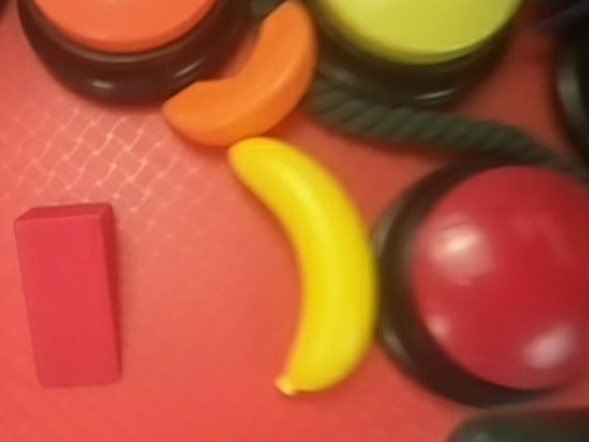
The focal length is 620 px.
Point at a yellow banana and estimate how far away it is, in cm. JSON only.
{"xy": [322, 221], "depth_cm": 20.3}
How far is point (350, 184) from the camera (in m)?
0.225
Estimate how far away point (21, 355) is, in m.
0.219
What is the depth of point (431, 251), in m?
0.194
